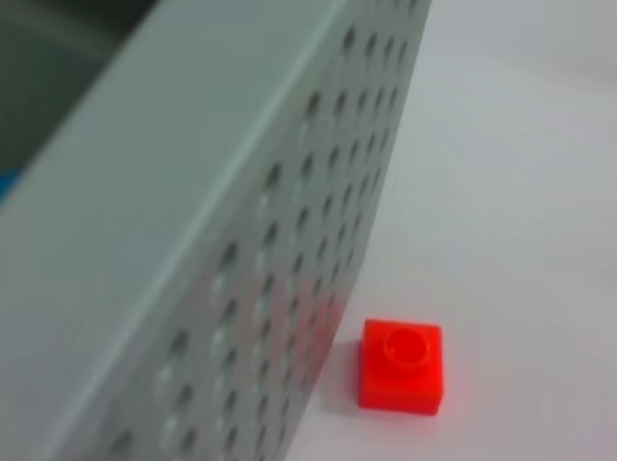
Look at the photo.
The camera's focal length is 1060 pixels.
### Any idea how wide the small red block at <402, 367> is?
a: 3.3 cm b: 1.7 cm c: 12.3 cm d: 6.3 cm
b

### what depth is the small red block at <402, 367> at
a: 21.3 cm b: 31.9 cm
a

